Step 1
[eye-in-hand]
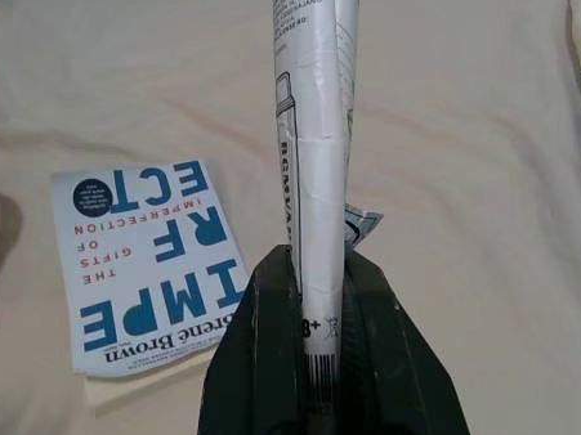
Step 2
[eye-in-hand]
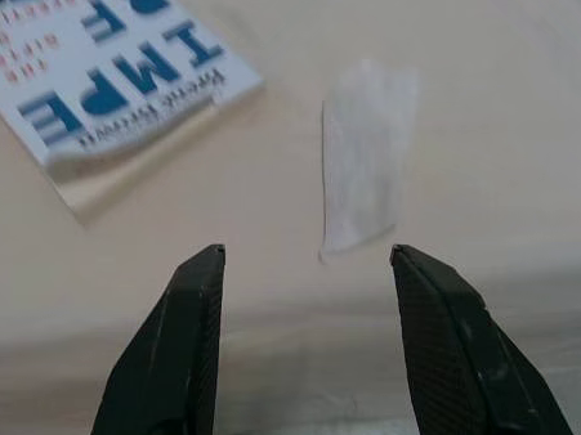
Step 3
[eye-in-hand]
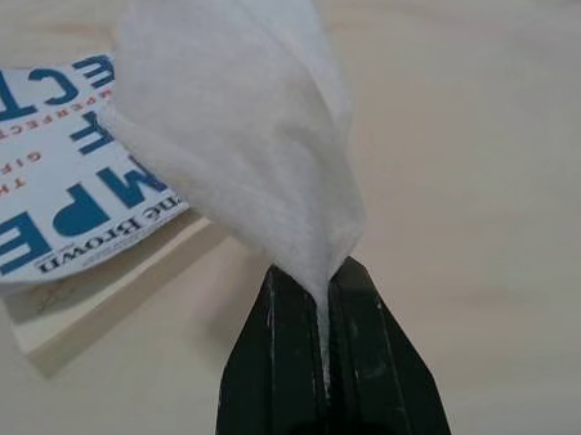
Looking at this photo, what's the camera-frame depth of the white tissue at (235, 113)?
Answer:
9.8 cm
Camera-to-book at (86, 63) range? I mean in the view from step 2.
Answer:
31.9 cm
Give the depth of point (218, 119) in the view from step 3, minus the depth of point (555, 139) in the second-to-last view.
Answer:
-20.5 cm
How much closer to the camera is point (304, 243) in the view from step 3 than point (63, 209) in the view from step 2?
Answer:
21.1 cm
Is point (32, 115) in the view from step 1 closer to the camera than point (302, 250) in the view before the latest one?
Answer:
no
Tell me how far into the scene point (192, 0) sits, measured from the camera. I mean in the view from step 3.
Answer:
10.5 cm
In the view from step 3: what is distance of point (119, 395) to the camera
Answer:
21.8 cm
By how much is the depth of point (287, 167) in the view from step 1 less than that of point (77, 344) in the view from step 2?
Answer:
19.3 cm
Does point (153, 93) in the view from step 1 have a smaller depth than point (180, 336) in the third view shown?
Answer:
no
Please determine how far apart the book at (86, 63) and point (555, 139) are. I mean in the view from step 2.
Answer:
28.4 cm
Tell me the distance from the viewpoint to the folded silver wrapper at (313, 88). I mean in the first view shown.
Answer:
9.0 cm
